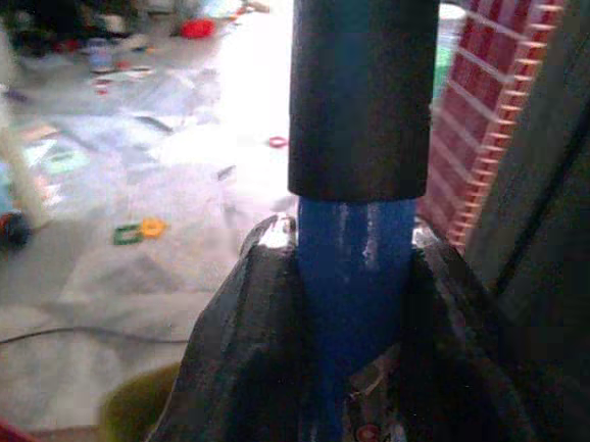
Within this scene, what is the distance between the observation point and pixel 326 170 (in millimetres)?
64

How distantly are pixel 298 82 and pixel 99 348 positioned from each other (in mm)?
956

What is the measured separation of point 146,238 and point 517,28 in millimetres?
977

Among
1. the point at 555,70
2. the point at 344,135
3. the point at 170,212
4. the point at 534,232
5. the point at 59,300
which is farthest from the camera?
the point at 170,212

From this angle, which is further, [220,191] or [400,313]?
[220,191]

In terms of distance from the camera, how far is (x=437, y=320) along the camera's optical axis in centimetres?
6.4

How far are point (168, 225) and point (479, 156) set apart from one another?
87.5cm

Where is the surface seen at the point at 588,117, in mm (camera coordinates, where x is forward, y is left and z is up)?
(491, -354, 125)

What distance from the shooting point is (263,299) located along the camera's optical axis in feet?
0.212

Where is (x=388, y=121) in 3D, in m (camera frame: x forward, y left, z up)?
(0.062, -0.014, 0.015)

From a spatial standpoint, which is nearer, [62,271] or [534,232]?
[534,232]

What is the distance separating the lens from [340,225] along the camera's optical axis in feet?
0.214

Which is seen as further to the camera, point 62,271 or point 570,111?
point 62,271

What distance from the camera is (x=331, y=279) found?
6.9 cm

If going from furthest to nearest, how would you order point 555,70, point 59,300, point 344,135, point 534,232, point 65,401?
point 59,300 > point 65,401 > point 534,232 > point 555,70 > point 344,135

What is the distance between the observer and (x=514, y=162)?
0.537 metres

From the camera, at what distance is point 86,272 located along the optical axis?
1.033 m

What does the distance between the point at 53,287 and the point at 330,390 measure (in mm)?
1091

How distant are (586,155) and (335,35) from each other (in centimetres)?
58.8

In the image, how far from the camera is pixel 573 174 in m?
0.538

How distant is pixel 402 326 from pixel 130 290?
3.342 ft

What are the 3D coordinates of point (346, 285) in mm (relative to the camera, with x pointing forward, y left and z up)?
(68, -8, -11)

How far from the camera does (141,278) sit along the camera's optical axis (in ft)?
3.367
